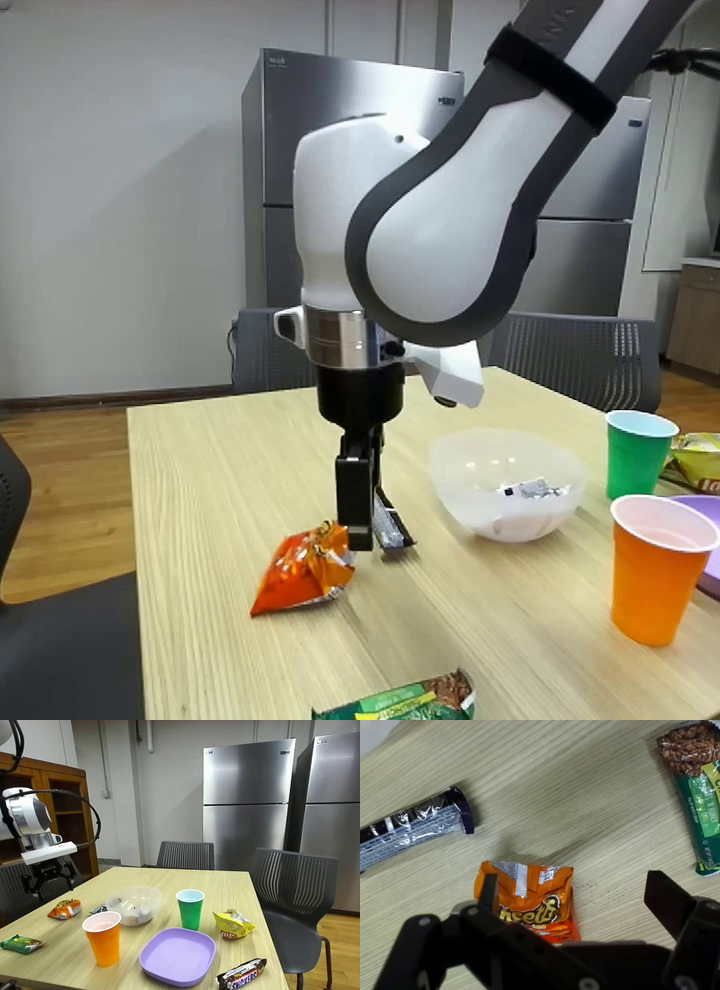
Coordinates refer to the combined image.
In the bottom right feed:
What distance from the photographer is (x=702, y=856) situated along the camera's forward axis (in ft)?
0.834

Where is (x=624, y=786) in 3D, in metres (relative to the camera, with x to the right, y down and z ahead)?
(0.076, -0.062, 0.252)

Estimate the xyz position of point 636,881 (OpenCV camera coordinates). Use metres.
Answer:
(0.094, 0.026, 0.278)

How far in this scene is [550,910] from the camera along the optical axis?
0.237 m

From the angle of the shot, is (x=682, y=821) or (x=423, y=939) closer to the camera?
(x=423, y=939)

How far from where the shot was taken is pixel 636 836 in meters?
0.265

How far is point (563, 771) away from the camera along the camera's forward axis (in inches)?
9.85

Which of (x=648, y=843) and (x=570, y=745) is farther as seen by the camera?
(x=648, y=843)

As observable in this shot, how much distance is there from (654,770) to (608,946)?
7.94 inches

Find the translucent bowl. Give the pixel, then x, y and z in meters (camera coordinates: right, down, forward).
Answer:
[364, 742], at (-0.116, -0.074, 0.173)

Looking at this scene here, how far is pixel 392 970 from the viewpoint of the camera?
0.079m

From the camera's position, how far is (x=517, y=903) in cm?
24.9

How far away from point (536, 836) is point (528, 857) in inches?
0.90

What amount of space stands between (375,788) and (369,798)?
0.013 m

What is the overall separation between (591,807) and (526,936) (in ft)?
0.624

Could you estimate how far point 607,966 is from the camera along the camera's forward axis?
0.280ft

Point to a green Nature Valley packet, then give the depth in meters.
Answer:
(709, 802), 0.231 meters

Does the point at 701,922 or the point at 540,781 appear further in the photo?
the point at 540,781

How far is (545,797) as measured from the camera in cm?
25.7

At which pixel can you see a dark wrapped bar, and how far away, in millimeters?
[403, 828], 249 millimeters
